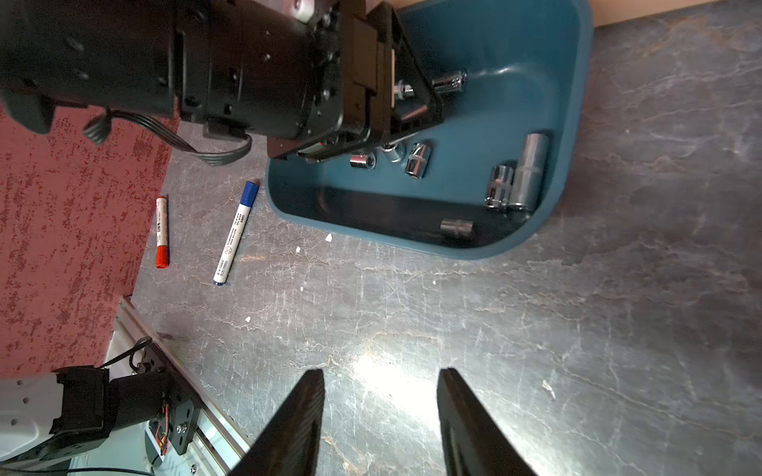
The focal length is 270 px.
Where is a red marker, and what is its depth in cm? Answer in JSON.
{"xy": [162, 237], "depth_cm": 51.2}
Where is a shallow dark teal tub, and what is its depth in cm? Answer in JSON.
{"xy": [520, 43], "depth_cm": 19.1}
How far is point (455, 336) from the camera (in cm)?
20.7
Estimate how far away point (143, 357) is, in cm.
46.7
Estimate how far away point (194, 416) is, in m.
0.36
